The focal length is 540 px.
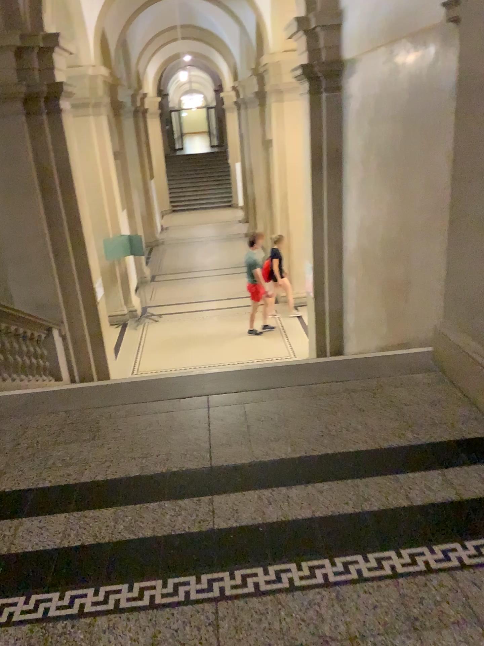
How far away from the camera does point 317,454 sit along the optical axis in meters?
2.53

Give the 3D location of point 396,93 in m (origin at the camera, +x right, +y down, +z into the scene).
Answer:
(1.21, -1.74, 4.21)

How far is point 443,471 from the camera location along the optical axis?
2332mm

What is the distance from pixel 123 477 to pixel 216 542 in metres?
0.63

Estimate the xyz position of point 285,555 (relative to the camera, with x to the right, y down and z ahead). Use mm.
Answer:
(160, 868, 1951)

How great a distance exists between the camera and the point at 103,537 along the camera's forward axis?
2.12 m

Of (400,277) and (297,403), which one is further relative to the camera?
(400,277)

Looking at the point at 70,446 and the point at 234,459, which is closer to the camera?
the point at 234,459

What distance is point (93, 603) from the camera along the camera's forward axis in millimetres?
1810

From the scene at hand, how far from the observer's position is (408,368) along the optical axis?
326cm

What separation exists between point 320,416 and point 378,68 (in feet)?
10.3

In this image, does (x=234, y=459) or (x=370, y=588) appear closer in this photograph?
(x=370, y=588)

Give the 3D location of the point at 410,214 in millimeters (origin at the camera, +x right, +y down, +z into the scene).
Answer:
(1381, -823, 4363)

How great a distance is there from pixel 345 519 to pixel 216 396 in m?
1.21

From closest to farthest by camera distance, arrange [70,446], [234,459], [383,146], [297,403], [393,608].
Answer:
[393,608] < [234,459] < [70,446] < [297,403] < [383,146]

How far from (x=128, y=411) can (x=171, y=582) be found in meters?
1.30

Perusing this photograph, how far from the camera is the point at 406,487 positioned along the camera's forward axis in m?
2.26

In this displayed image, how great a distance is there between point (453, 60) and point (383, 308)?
2100 mm

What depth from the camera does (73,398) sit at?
10.5 feet

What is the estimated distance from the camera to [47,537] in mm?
2143

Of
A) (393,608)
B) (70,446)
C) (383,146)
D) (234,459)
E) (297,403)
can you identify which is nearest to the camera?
(393,608)

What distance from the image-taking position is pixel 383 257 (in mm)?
4746

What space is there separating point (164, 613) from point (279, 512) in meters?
0.60
